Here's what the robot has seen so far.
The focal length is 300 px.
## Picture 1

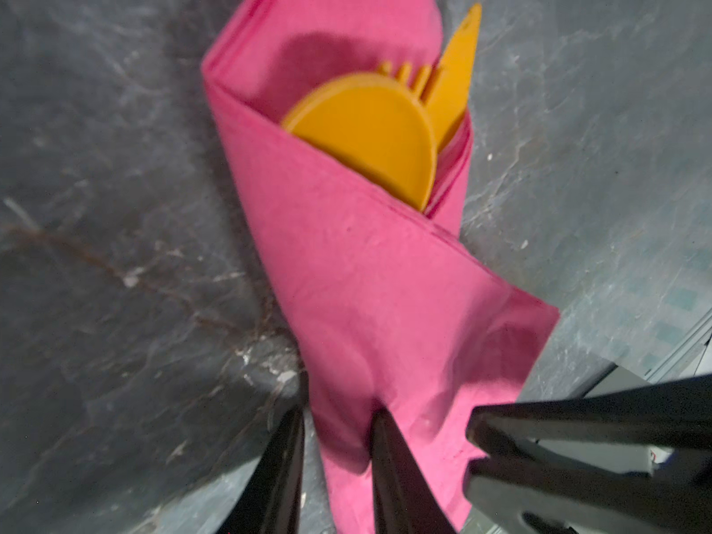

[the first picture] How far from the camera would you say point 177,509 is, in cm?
Approximately 8.4 centimetres
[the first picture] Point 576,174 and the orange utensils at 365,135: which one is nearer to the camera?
The orange utensils at 365,135
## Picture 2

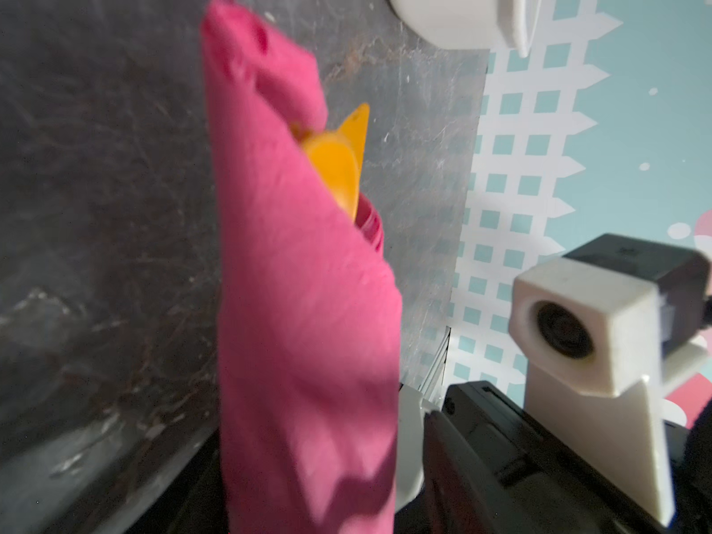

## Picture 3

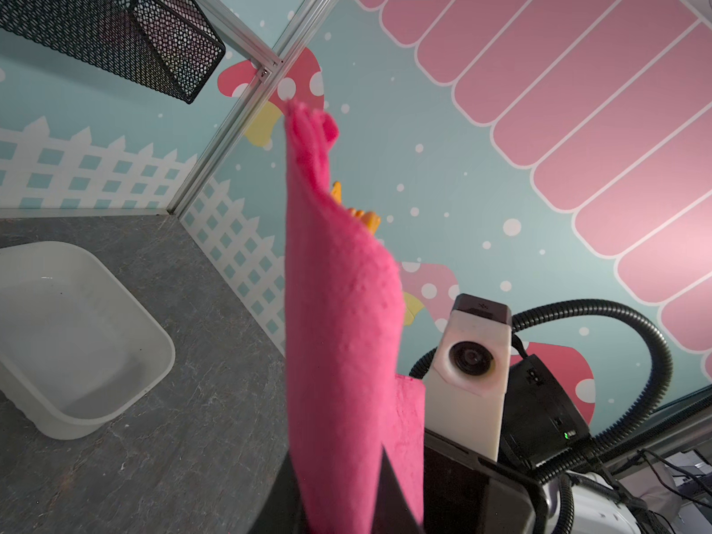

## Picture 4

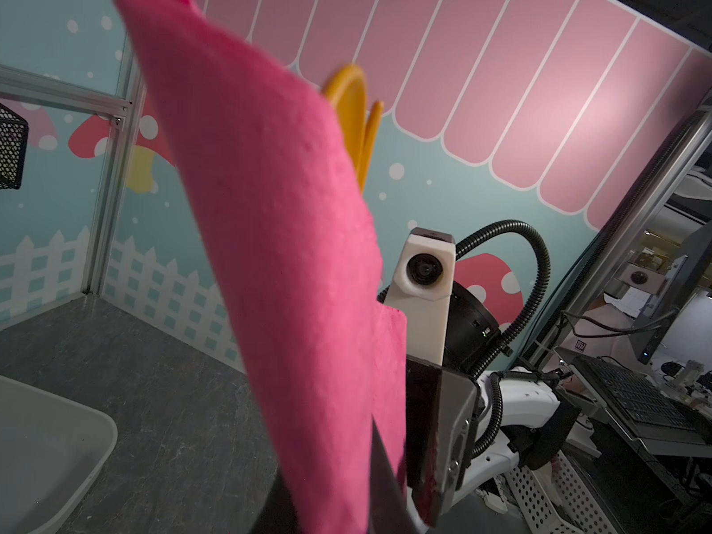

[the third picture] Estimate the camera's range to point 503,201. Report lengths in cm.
Approximately 59.4 centimetres
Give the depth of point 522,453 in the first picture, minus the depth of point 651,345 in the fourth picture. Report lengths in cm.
-36.0 centimetres
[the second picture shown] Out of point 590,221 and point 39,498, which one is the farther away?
Point 590,221
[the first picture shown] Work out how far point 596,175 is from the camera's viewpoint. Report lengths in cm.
Approximately 14.7 centimetres
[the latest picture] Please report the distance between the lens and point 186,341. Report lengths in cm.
Approximately 76.5 centimetres
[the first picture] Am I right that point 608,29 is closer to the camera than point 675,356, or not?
Yep
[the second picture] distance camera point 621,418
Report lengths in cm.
Approximately 10.5 centimetres
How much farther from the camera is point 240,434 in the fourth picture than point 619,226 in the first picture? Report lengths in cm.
40.6 centimetres
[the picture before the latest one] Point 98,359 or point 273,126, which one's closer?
Point 98,359
